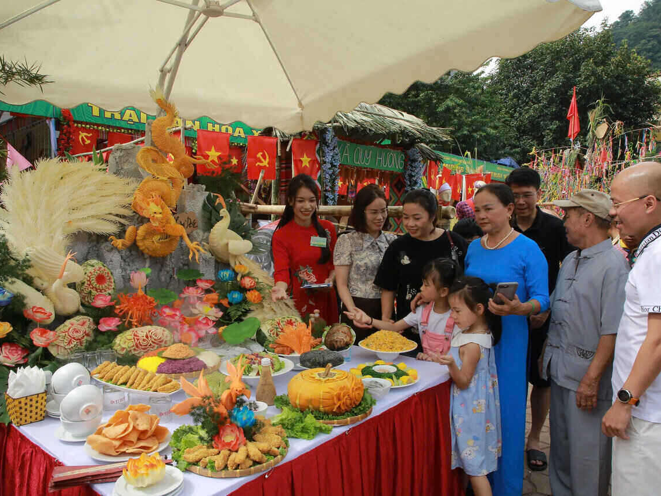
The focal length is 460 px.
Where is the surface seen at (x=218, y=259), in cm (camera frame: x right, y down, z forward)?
(-73, 7, 298)

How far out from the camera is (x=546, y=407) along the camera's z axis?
3347mm

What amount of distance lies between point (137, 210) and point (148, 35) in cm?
139

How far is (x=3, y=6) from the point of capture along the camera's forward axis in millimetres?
2462

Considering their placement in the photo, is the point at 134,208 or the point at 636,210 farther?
the point at 134,208

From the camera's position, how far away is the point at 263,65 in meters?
3.49

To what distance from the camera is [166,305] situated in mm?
2592

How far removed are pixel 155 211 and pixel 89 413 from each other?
1223 mm

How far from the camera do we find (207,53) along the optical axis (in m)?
3.44

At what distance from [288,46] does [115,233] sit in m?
1.66

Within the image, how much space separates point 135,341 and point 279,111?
2.36 m

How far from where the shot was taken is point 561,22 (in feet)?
6.59

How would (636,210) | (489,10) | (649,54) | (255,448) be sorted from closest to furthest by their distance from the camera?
1. (255,448)
2. (636,210)
3. (489,10)
4. (649,54)

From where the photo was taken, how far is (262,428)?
1572 mm

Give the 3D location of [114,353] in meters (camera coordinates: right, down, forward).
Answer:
(-1.02, 0.50, 2.14)

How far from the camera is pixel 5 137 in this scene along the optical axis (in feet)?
19.6

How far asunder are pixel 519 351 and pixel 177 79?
316 centimetres

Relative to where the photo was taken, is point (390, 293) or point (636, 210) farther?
point (390, 293)

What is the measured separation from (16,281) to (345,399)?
1557 millimetres

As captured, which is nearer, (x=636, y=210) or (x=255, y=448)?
(x=255, y=448)

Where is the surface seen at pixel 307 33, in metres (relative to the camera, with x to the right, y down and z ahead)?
(-0.14, -1.32, 2.82)

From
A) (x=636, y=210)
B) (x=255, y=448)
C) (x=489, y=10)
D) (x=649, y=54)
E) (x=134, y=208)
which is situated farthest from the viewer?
(x=649, y=54)

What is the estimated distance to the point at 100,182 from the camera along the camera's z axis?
8.18ft
